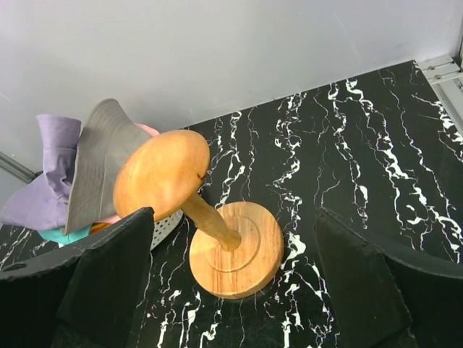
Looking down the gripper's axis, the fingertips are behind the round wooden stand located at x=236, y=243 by 116 mm.
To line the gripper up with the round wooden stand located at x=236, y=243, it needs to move 6 mm to the right.
